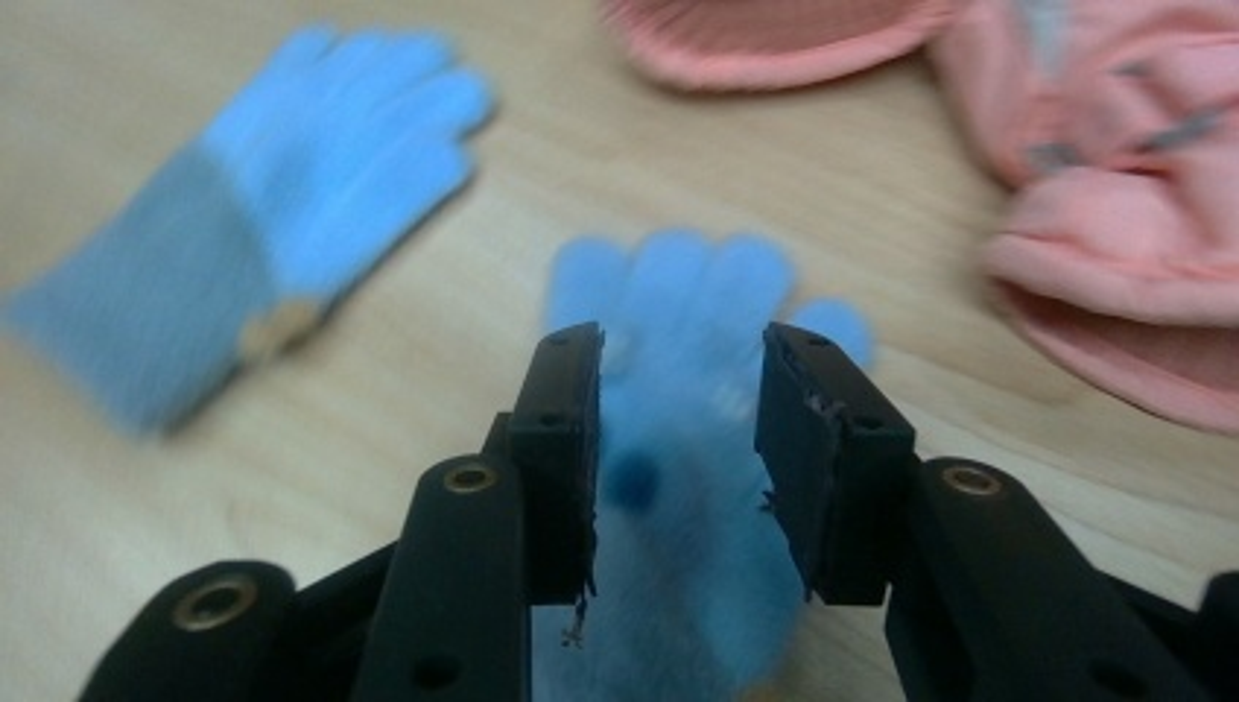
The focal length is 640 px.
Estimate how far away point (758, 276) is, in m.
0.15
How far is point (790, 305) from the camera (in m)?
0.16
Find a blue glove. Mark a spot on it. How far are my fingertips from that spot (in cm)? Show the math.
Where the fingertips would meet: at (668, 387), depth ≈ 11.2 cm
Blue glove: at (276, 191), depth ≈ 16.4 cm
Ahead = object depth − fingertip depth = 16.4 − 11.2 = 5.2 cm
Right of the fingertips ≈ -9.7 cm
Down from the fingertips ≈ -4.8 cm
Distance = √(ahead² + right² + down²) = √(5.2² + (-9.7)² + (-4.8)²) = 12.0 cm
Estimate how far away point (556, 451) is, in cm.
7.2
